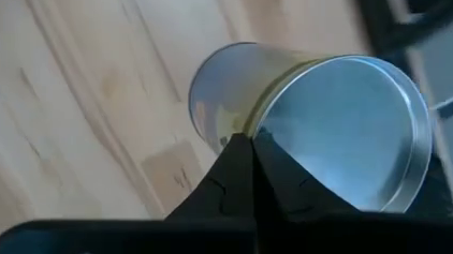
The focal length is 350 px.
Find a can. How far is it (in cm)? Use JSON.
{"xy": [339, 105], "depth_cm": 12.5}
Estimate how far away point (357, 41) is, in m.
0.307
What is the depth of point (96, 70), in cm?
26.5
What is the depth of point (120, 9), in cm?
26.2
